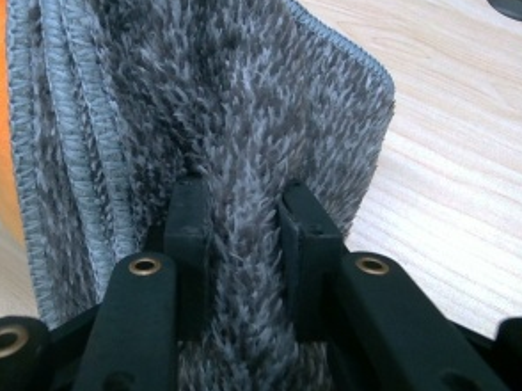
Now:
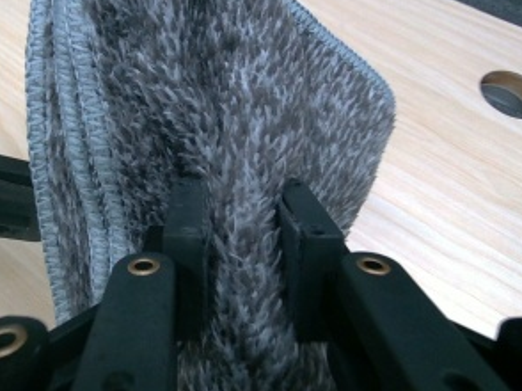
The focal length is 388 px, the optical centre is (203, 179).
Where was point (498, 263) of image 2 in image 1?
[514, 183]
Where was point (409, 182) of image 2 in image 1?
[406, 103]
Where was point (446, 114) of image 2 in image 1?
[446, 27]
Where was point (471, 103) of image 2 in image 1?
[475, 12]
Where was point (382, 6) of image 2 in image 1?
out of view
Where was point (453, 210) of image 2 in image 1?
[459, 130]
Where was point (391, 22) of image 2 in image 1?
out of view
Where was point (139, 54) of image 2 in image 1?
moved
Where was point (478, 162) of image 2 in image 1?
[486, 75]
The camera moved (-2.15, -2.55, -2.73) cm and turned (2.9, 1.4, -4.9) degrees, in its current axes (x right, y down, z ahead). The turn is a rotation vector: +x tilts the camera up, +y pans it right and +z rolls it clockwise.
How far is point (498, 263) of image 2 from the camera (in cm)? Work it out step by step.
Same point in image 1: (514, 183)
Lens distortion: small
With the camera's turn undone = (514, 183) rotated by (-2.9, -1.4, 4.9) degrees = (498, 228)
Shift in y = 228 − 263 = -35 px
Pixels from centre = 228 − 179 = 49 px
Depth = (focal length × move down − pixels from centre × move ahead) / shift = (388 × (-2.55) − 49 × (-2.73)) / (-35) = (-989.4 − (-133.77)) / (-35) = -855.63 / (-35) = 24.4 cm
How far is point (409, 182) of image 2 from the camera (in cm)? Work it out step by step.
Same point in image 1: (406, 103)
Lens distortion: small
With the camera's turn undone = (406, 103) rotated by (-2.9, -1.4, 4.9) degrees = (397, 141)
Shift in y = 141 − 182 = -41 px
Pixels from centre = 141 − 179 = -38 px
Depth = (focal length × move down − pixels from centre × move ahead) / shift = (388 × (-2.55) − (-38) × (-2.73)) / (-41) = (-989.4 − 103.74) / (-41) = -1093.14 / (-41) = 26.7 cm
